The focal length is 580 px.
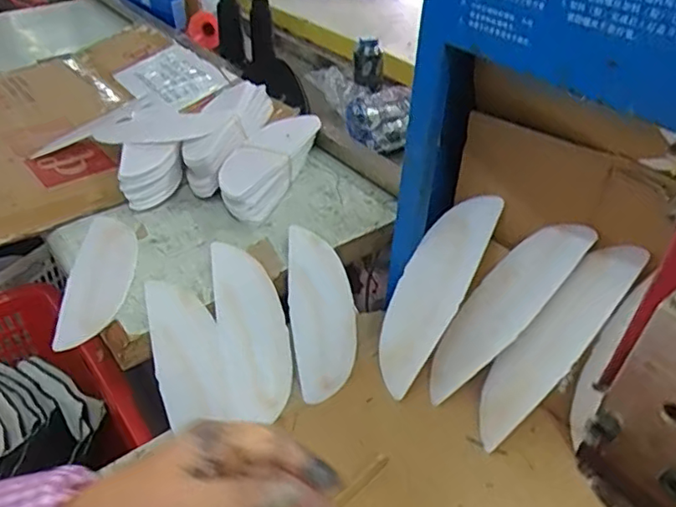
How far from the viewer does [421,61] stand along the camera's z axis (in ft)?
1.666

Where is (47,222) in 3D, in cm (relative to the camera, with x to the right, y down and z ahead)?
(-38.4, -4.1, 74.7)

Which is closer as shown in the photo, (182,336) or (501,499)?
(501,499)

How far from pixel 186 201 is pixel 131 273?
0.170 metres

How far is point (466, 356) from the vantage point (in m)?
0.586

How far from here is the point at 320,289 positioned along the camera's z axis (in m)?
0.675

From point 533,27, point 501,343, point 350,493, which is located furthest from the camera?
point 501,343

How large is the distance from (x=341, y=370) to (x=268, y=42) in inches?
30.35

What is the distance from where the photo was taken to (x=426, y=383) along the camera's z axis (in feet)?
1.951

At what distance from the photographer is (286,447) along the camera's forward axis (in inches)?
12.75

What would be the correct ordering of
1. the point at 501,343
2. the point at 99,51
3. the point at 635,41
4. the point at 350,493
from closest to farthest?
the point at 635,41 < the point at 350,493 < the point at 501,343 < the point at 99,51

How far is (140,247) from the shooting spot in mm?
678

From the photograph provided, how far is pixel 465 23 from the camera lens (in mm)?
455

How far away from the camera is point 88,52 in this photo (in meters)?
1.129

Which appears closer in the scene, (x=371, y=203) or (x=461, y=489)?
(x=461, y=489)

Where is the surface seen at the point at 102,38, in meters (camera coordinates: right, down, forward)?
(-0.494, -0.452, 1.194)

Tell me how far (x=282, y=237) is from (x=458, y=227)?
0.224m

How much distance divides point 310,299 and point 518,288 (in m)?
0.226

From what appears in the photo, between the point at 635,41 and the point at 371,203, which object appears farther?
the point at 371,203

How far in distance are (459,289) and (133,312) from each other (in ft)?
1.119

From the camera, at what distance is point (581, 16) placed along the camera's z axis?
384 millimetres

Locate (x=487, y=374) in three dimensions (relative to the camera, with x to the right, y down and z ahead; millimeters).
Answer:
(147, 120, 586)

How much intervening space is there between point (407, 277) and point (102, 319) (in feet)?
1.050
